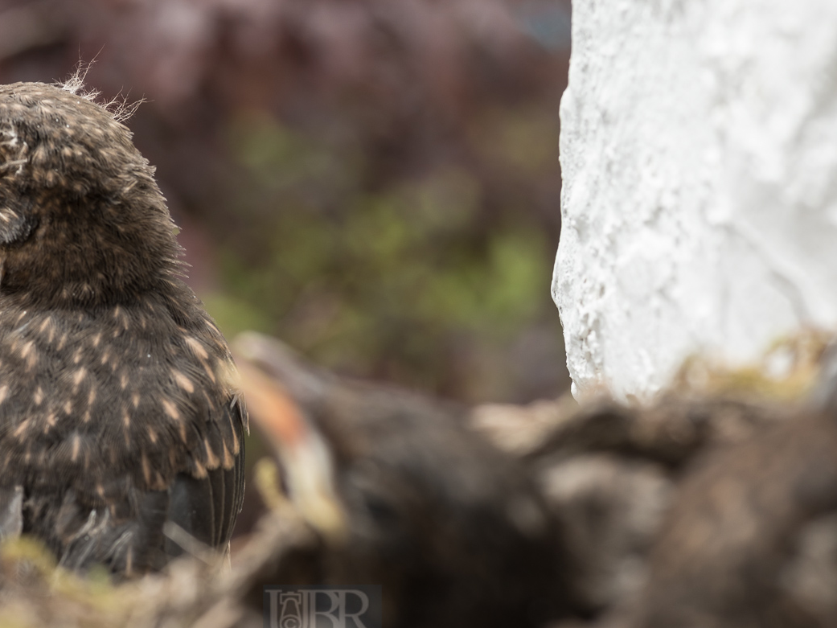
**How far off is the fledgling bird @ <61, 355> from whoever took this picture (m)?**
approximately 0.307 m

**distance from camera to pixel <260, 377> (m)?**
approximately 0.213 m

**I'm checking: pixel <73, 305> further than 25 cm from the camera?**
yep

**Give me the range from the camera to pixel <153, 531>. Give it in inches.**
approximately 11.8 in

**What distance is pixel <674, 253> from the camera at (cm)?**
approximately 24.6 cm

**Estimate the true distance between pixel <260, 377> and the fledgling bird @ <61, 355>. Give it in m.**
approximately 0.103 m

